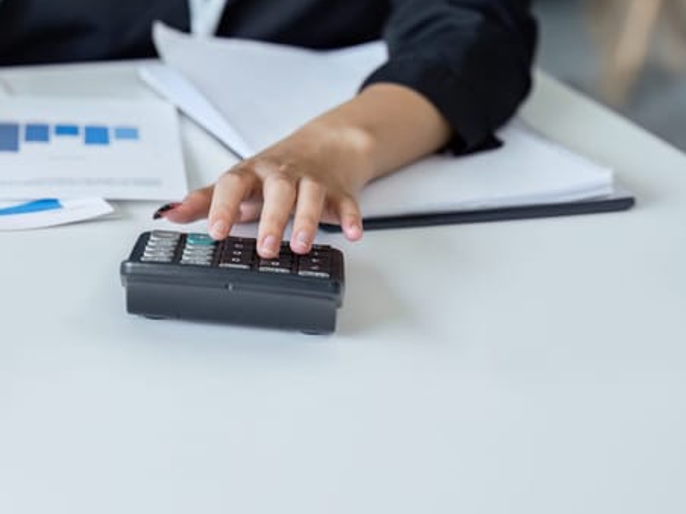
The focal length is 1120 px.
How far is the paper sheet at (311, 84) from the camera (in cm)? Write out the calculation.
Endpoints: (140, 70), (631, 205)
Physical size ≈ 37.1 cm
Size in pixels = √((631 − 140)² + (205 − 70)²) = 509 px
Depth = focal length × physical size / size in pixels = 1120 × 37.1 / 509 = 81.6 cm
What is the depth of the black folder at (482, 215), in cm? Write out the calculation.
Endpoints: (363, 227), (635, 199)
Physical size ≈ 17.1 cm
Size in pixels = √((635 − 363)² + (227 − 199)²) = 273 px
Depth = focal length × physical size / size in pixels = 1120 × 17.1 / 273 = 70.2 cm
